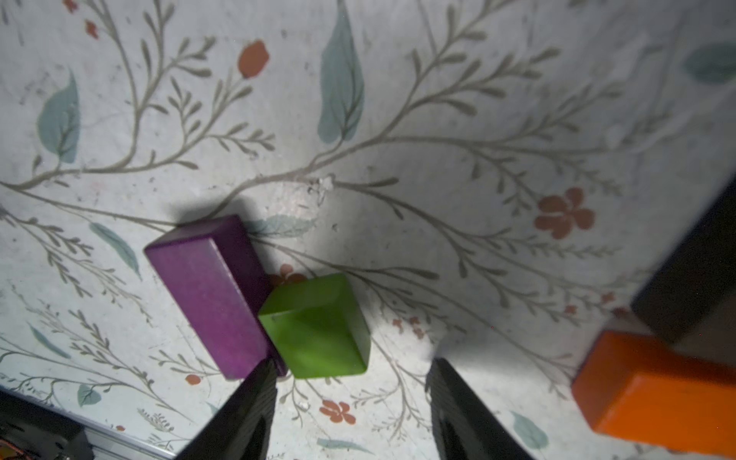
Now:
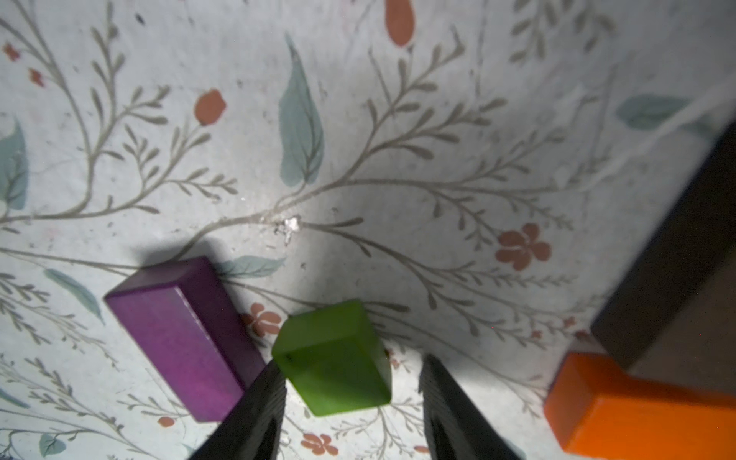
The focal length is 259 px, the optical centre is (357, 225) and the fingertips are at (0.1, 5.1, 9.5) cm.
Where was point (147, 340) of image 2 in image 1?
[181, 292]
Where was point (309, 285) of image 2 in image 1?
[338, 248]
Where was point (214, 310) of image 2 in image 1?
[245, 267]
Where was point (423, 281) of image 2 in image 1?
[454, 247]
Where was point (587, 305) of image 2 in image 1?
[629, 280]
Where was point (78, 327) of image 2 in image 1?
[117, 282]
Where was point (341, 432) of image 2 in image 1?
[360, 401]
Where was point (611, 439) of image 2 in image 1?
[647, 422]
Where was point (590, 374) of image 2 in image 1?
[627, 353]
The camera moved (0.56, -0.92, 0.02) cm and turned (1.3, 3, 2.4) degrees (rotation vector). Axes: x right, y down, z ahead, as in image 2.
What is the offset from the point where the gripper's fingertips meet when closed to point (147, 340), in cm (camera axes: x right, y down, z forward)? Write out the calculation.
Match in image 1: (181, 292)
Lens distortion: small, but non-square pixels can throw off triangulation
Depth by eye ≈ 8.2 cm
Right of the camera ≈ -6.7 cm
Down from the camera ≈ 3.4 cm
Offset = (right, down, depth) - fingertips = (-6.7, 3.4, 8.2) - (0.1, 5.1, 9.5) = (-6.8, -1.7, -1.3) cm
Between the fingers? no
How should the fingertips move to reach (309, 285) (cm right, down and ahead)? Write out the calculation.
Match in image 1: (338, 248)
Lens distortion: small
With the camera's turn undone = (338, 248) rotated by (-1.3, -3, -2.4) degrees = (325, 255)
Shift in y = 255 - 285 = -30 px
Pixels from centre = 255 - 225 = 30 px
Depth = (focal length × move down - pixels from centre × move ahead) / shift = (259 × (-0.92) - 30 × 0.02) / (-30) = (-238.28 - 0.6) / (-30) = -238.88 / (-30) = 8.0 cm
Right of the camera = (x - centre x) × depth / focal length = (309 - 357) × 8.0 / 259 = -1.5 cm
Down from the camera = (y - centre y) × depth / focal length = (285 - 225) × 8.0 / 259 = 1.9 cm
Offset = (right, down, depth) - fingertips = (-1.5, 1.9, 8.0) - (0.1, 5.1, 9.5) = (-1.6, -3.2, -1.5) cm
Between the fingers? no
